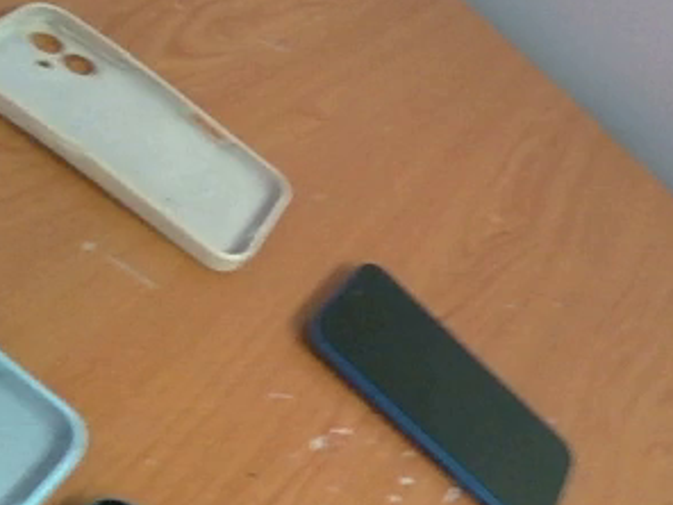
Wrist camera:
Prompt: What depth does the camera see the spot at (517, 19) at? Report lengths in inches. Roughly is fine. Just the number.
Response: 31

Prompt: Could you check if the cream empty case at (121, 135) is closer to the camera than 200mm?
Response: No.

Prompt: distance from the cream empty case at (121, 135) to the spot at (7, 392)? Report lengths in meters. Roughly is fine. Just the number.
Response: 0.15

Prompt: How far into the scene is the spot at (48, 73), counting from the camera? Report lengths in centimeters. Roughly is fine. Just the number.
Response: 42

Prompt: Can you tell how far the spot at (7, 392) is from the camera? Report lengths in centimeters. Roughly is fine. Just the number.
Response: 30

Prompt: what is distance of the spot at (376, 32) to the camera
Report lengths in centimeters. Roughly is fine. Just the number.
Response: 63

